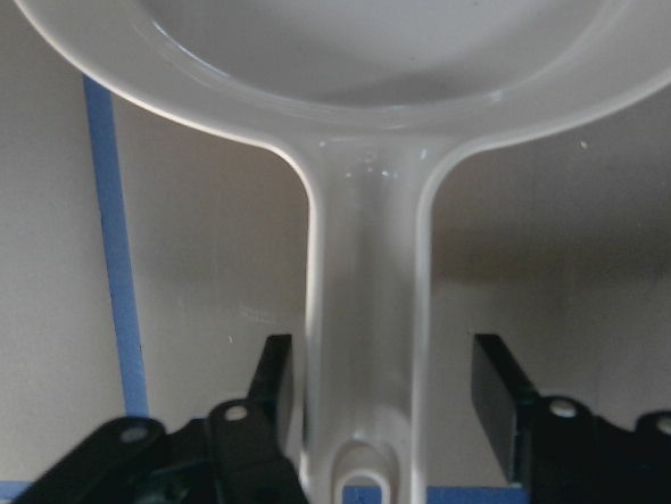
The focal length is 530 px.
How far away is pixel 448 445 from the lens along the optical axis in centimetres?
21.9

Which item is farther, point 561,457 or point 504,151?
point 504,151

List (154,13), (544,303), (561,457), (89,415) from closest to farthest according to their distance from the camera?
(561,457) → (154,13) → (544,303) → (89,415)

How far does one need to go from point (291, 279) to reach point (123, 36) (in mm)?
100

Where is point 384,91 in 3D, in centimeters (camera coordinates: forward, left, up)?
(18.5, -1.7, 5.6)

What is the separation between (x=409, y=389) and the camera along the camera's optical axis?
149 mm

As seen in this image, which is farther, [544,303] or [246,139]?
[544,303]

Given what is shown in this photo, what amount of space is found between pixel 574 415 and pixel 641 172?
0.404 feet

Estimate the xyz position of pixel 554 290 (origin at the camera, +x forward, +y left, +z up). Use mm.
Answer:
(202, -84, -15)

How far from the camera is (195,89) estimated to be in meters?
0.168

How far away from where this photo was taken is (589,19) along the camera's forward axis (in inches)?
6.78

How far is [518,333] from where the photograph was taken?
0.207 metres

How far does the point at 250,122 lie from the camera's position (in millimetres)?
157

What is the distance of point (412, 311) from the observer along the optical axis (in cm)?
14.9

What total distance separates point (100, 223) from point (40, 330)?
0.053 meters

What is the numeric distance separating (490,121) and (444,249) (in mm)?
58

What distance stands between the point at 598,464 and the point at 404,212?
3.04 inches

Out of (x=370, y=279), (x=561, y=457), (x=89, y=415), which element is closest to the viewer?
(x=561, y=457)

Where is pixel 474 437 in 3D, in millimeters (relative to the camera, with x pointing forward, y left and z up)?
(217, -57, -76)

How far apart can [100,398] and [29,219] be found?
7.8cm

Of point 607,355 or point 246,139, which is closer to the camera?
point 246,139

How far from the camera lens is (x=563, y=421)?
0.105 metres

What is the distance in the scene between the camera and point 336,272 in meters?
0.149
